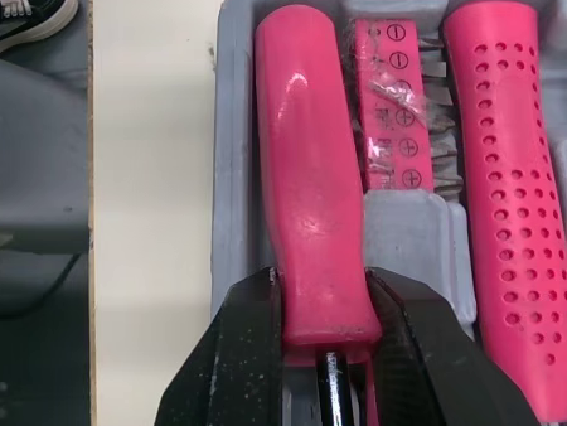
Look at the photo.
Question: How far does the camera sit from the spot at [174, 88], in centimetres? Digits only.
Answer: 14.5

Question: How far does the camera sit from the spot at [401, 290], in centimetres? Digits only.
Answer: 8.6

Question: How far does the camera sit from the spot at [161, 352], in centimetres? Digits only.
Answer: 12.6

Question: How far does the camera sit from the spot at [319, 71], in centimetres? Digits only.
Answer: 11.0

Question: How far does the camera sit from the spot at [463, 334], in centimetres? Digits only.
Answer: 7.1

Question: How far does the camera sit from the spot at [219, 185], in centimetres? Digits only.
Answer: 11.5

